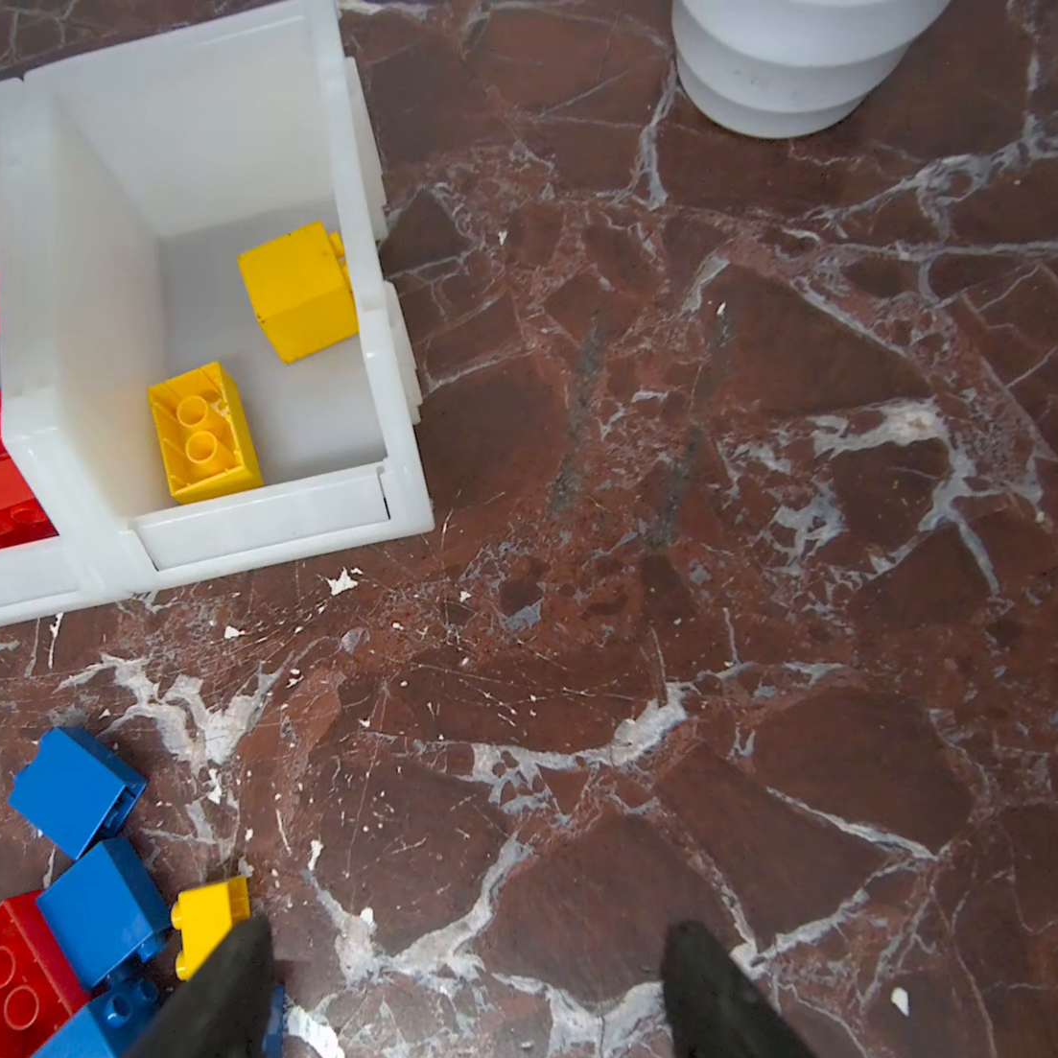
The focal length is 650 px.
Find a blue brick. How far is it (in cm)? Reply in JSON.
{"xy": [76, 793], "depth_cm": 25.0}
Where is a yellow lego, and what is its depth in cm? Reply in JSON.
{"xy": [293, 273], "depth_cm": 26.6}
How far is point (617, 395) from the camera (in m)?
0.277
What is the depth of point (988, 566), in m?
0.245
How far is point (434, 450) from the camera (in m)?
0.281
